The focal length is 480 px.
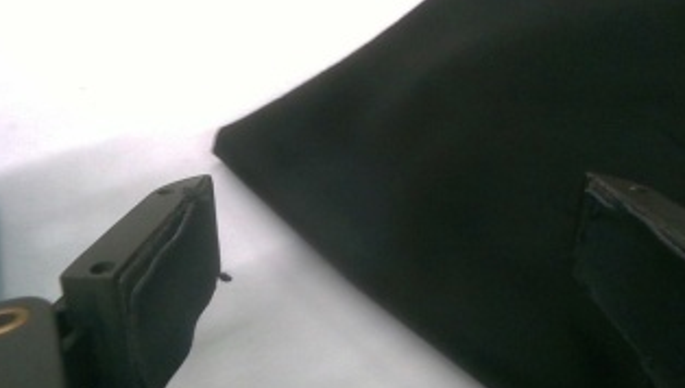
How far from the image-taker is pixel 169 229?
3.09 inches

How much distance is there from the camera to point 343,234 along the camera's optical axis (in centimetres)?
13.2

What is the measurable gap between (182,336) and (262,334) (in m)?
0.041

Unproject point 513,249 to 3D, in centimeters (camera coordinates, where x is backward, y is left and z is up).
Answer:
(-11.7, -4.2, -1.4)

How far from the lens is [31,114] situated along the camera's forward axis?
144mm

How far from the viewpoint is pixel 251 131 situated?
0.475 feet

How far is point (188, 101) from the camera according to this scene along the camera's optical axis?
0.487ft

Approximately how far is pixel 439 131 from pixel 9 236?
121 mm

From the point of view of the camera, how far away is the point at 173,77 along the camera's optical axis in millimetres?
152

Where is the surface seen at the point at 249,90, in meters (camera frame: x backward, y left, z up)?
(-0.151, 0.030, 0.033)

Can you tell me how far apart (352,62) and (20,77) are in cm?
10.6

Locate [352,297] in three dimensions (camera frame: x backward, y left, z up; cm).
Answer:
(-12.5, -0.3, -2.7)

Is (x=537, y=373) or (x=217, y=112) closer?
(x=537, y=373)

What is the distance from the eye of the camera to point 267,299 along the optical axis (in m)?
0.124

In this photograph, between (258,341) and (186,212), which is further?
(258,341)

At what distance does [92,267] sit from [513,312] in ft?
0.332

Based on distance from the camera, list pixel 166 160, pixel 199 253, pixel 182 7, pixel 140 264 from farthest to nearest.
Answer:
1. pixel 182 7
2. pixel 166 160
3. pixel 199 253
4. pixel 140 264

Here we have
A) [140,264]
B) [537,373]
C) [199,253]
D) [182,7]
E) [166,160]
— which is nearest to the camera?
[140,264]

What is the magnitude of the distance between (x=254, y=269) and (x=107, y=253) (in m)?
0.060

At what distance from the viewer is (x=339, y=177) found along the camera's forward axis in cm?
13.5

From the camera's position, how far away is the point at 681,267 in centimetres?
6.6

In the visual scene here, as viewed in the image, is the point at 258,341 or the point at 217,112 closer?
the point at 258,341
